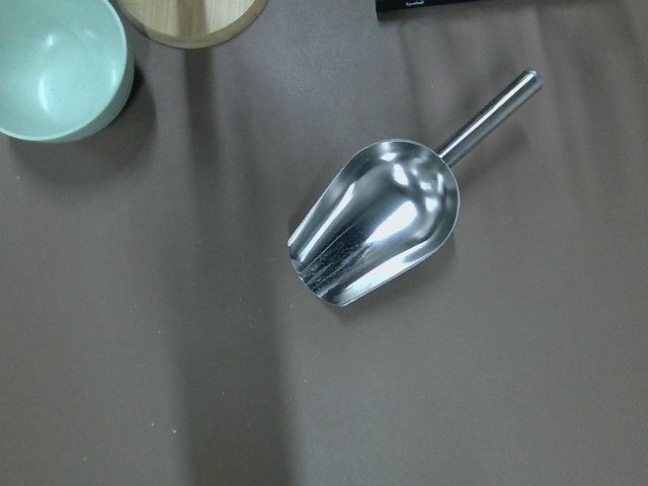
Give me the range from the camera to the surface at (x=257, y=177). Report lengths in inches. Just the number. 16.0
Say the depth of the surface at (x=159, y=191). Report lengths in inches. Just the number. 16.1
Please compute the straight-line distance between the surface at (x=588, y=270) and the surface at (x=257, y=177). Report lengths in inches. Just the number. 11.3
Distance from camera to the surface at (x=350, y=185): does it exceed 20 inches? Nope
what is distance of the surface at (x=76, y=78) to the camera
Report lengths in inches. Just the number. 16.2
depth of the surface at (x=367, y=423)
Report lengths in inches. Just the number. 15.1
